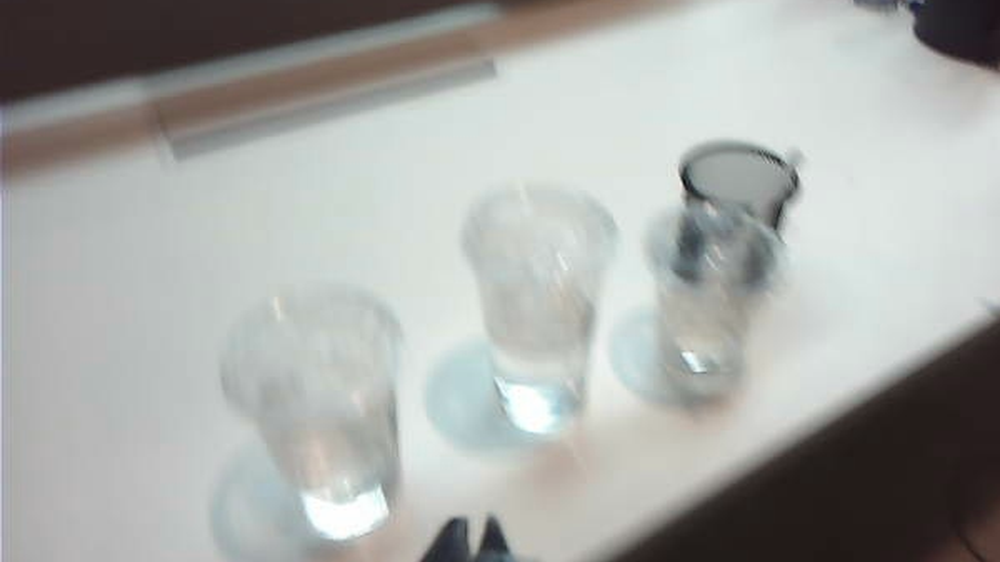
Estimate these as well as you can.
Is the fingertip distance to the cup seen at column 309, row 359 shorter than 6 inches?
no
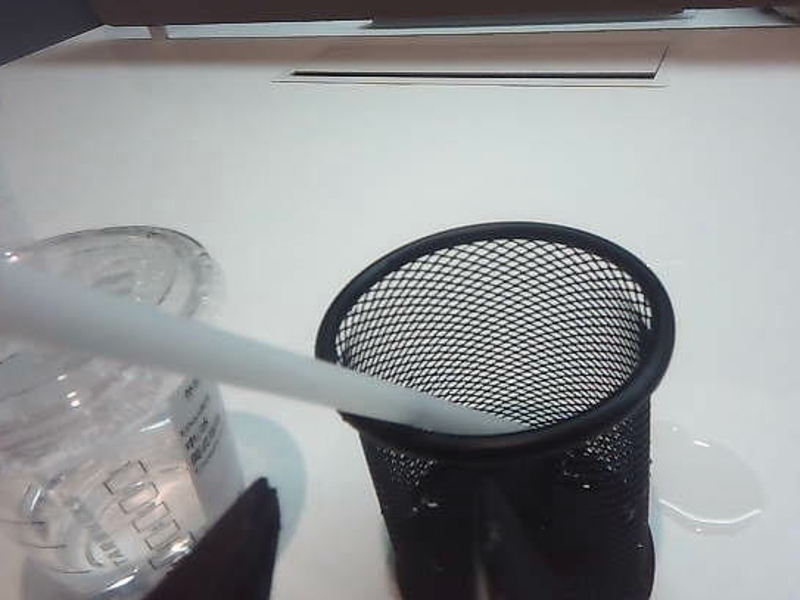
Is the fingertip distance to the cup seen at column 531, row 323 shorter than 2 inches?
no
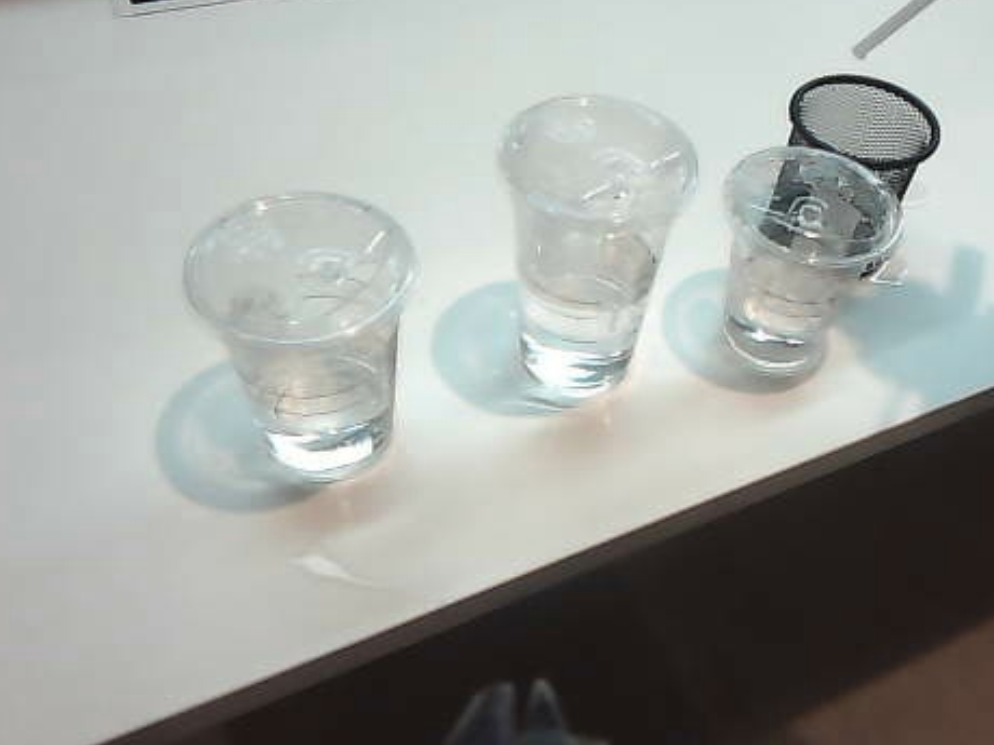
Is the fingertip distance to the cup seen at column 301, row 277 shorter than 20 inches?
yes
